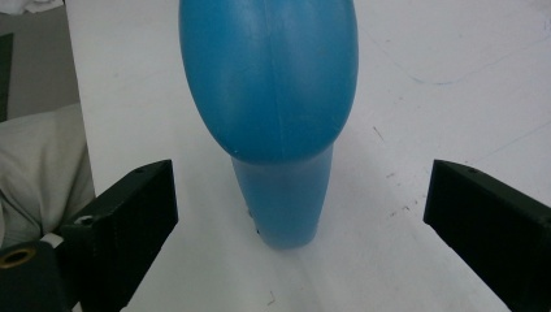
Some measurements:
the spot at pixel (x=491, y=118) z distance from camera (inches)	9.6
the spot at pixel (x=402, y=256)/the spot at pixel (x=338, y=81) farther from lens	spot at pixel (x=402, y=256)
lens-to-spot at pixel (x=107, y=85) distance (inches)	11.5
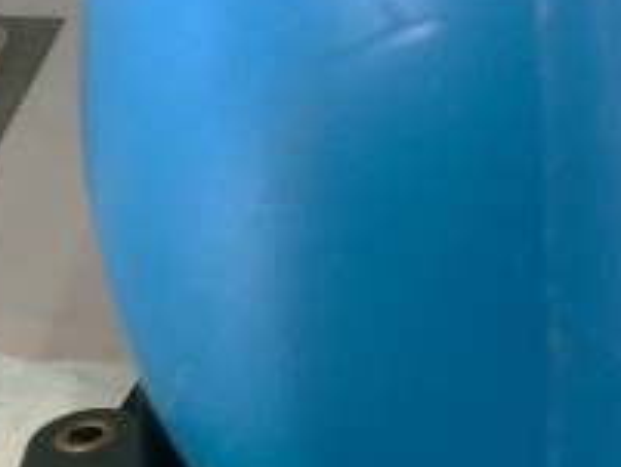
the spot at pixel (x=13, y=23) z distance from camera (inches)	65.2
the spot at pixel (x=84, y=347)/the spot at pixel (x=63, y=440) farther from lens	spot at pixel (x=84, y=347)
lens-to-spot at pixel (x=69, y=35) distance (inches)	64.5
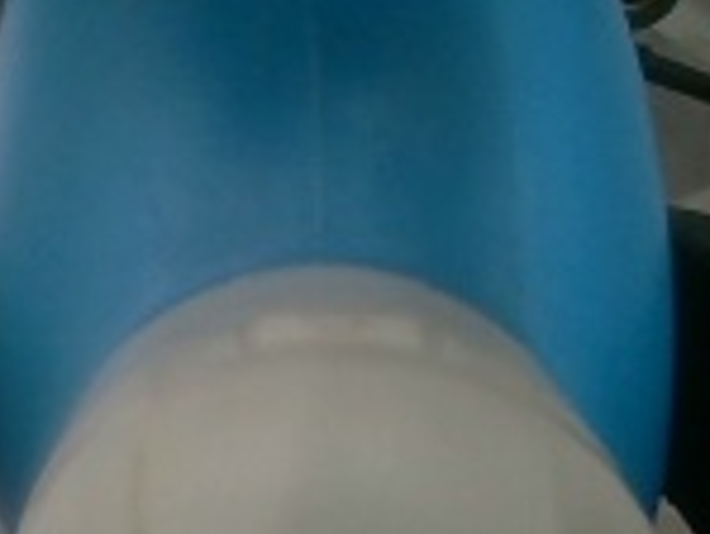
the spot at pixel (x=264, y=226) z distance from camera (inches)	2.4
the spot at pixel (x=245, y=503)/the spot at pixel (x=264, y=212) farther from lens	spot at pixel (x=264, y=212)
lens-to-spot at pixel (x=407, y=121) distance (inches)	2.9
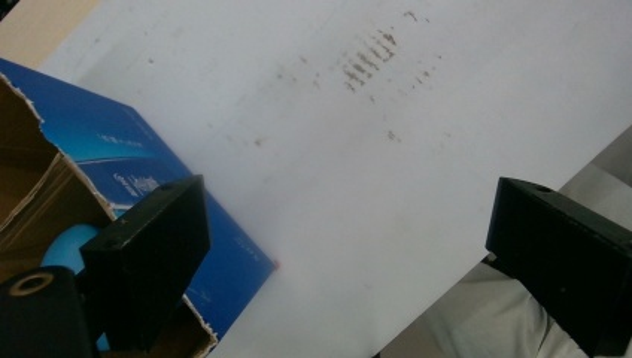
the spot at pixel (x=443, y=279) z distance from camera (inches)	13.5
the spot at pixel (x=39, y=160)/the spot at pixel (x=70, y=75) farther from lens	spot at pixel (x=70, y=75)
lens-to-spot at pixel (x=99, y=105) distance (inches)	11.6
